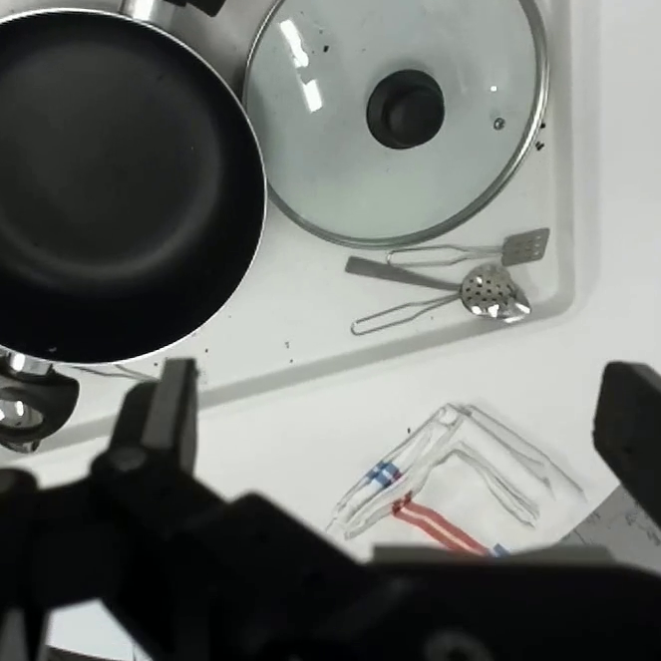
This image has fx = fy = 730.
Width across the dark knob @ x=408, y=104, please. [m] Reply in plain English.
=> To fit around the dark knob @ x=408, y=104, the fingers should spread 0.058 m.
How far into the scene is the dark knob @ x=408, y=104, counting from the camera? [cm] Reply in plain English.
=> Relative to the camera, the dark knob @ x=408, y=104 sits at a depth of 53.8 cm.
